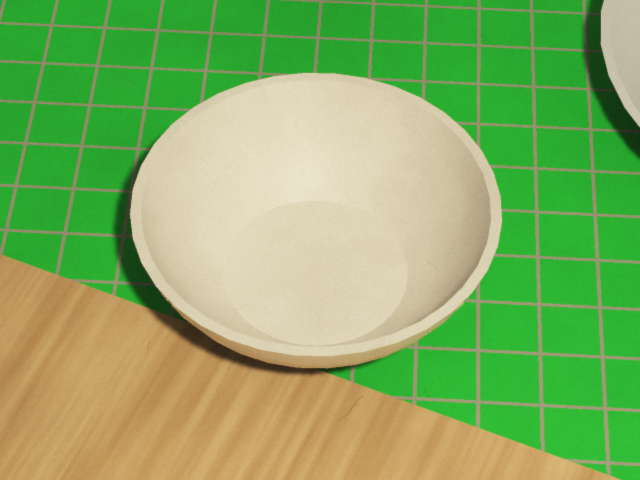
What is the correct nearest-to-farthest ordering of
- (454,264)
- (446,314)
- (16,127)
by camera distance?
1. (446,314)
2. (454,264)
3. (16,127)

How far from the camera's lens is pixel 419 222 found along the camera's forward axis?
522 mm

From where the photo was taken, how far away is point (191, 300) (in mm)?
493

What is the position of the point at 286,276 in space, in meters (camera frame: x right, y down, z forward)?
(-0.010, 0.011, 0.515)

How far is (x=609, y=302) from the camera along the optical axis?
1.692ft

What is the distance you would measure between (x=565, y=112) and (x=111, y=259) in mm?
152

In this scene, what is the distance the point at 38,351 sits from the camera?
19.77 inches

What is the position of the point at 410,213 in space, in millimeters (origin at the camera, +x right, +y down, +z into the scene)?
(27, -8, 524)

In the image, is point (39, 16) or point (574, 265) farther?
point (39, 16)

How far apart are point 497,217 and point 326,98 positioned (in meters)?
0.069

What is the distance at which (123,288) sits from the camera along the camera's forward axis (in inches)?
20.37

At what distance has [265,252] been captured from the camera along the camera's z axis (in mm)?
520

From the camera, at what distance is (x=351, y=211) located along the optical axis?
1.741ft

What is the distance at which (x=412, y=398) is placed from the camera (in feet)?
1.620

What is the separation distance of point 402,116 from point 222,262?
0.068m

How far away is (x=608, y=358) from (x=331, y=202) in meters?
0.095

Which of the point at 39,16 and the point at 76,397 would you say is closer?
the point at 76,397
